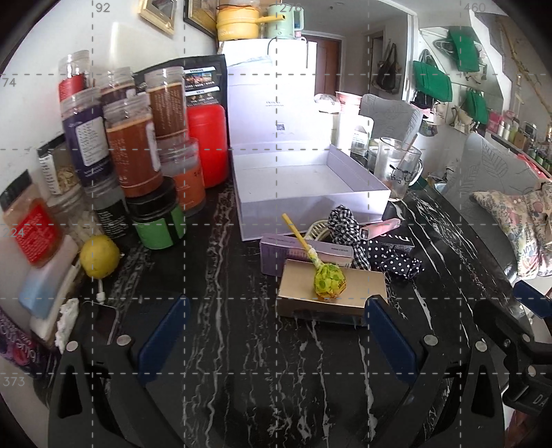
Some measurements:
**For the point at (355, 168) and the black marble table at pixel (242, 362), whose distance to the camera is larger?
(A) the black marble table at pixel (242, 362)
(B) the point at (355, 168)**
(B)

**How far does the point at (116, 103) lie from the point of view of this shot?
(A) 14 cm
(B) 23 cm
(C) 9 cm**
(A)

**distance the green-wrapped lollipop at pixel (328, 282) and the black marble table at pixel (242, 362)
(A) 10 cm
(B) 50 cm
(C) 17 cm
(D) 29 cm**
(A)

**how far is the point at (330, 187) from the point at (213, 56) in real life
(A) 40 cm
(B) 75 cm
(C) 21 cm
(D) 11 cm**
(A)

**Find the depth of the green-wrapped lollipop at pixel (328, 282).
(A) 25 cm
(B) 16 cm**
(B)

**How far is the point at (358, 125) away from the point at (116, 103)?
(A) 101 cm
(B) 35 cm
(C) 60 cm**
(C)

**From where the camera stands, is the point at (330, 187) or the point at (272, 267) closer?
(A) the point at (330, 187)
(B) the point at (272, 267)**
(B)

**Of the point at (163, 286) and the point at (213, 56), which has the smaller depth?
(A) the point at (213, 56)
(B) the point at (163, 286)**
(B)

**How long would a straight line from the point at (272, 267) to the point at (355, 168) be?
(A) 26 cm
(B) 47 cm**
(A)

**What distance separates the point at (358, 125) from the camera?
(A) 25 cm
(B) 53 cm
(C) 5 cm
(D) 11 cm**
(B)

